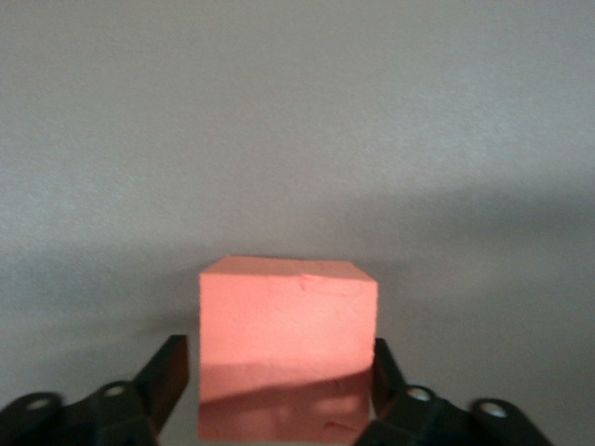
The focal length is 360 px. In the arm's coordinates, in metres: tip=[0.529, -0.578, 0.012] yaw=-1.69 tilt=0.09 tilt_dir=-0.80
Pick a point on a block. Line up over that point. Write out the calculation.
Block: at (288, 325)
Going straight down, the gripper lands at: (277, 363)
Gap right in the picture ≈ 0.005 m
Gap up in the picture ≈ 0.027 m
Picture right, in the arm's axes = (cos(yaw), sin(yaw)) = (cos(-1.69), sin(-1.69)) = (-0.119, -0.993)
Picture up, in the arm's axes = (-sin(yaw), cos(yaw)) = (0.993, -0.119)
Move = gap right · picture right + gap up · picture up = 0.005 · (-0.119, -0.993) + 0.027 · (0.993, -0.119) = (0.026, -0.008) m
Target = tip + move = (0.529, -0.578) + (0.026, -0.008) = (0.555, -0.586) m
Distance to move = √(0.026² + (-0.008)²) = 0.027 m
Lined up already (within 0.02 m)? 0.027 ≥ 0.02, so no
